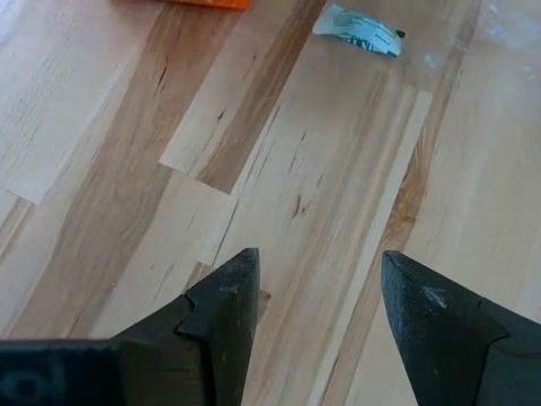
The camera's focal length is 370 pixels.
remaining stroke from the gripper tips to the loose sachet ... 15.4 centimetres
gripper-frame vertical shift to the loose sachet ... Up 8.1 centimetres
the loose sachet left or right of hand ... Right
